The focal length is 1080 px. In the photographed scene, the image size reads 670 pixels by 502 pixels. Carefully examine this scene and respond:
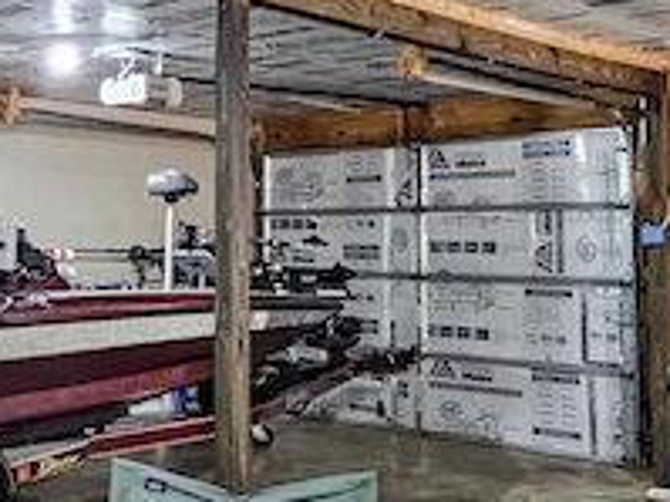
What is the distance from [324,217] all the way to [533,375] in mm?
2073

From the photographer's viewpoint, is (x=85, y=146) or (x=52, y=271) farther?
(x=85, y=146)

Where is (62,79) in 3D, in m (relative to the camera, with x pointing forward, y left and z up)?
(7.15, 1.86, 1.18)

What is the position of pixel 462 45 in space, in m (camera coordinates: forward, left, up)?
(5.52, -0.60, 1.02)

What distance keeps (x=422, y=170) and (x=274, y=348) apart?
303 cm

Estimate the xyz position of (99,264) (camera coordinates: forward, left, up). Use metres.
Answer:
(8.44, 1.88, -0.11)

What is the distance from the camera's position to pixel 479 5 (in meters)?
5.56

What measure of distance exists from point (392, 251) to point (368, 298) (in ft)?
1.39

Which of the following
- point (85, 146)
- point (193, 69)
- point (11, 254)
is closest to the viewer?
point (11, 254)

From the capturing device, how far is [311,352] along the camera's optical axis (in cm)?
704

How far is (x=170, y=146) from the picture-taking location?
909 cm

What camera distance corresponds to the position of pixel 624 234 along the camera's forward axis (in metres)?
7.71

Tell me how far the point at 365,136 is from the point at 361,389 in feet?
6.57

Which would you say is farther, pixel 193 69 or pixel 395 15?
pixel 193 69

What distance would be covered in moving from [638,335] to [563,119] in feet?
5.00

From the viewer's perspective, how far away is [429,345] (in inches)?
335

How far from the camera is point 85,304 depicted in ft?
14.8

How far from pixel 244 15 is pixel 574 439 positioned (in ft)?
15.4

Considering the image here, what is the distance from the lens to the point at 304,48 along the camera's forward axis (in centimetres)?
641

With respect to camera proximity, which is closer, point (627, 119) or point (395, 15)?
point (395, 15)

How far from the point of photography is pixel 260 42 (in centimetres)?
623

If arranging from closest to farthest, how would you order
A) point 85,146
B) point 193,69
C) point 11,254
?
point 11,254
point 193,69
point 85,146

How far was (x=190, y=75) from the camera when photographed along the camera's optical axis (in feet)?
23.9
